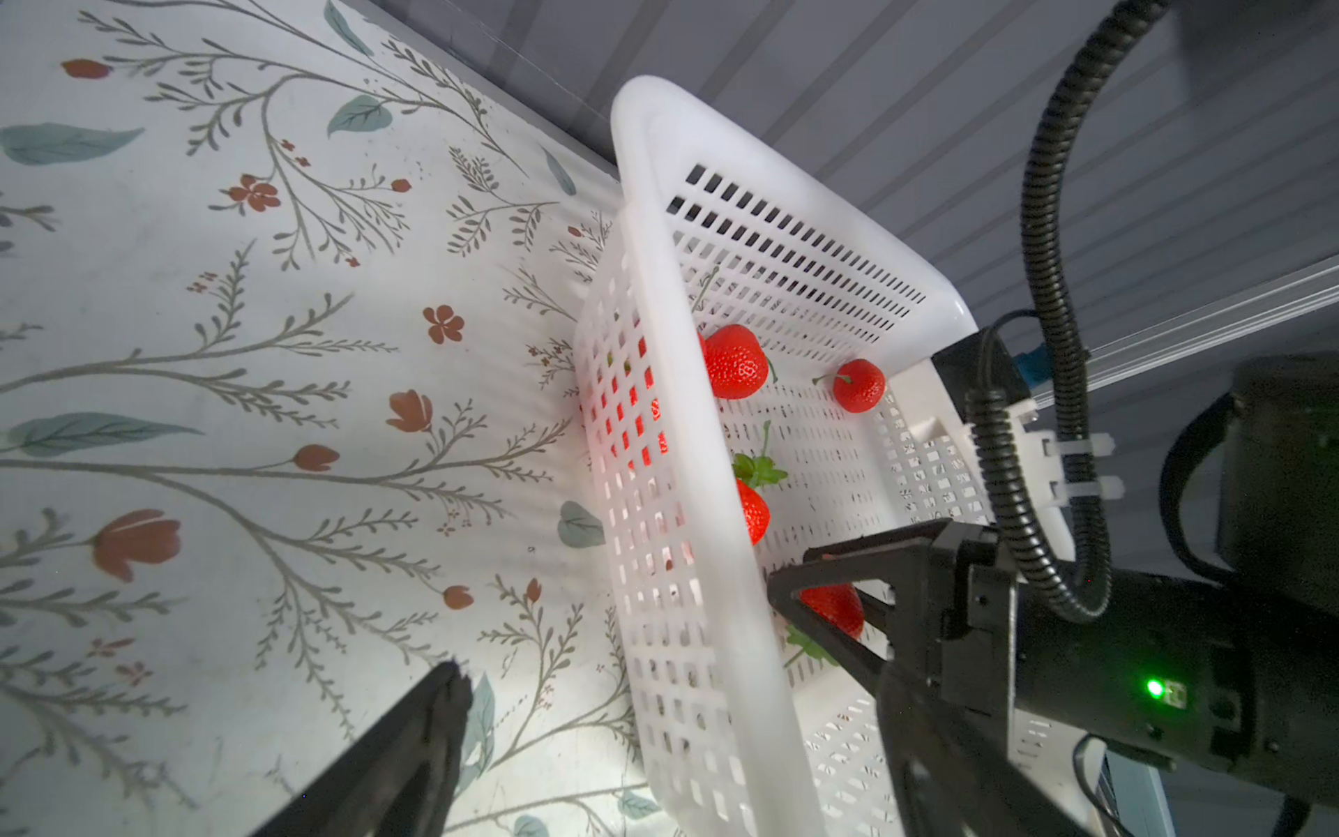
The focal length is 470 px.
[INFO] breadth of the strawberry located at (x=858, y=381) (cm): 4
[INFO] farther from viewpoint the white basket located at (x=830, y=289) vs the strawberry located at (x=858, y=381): strawberry
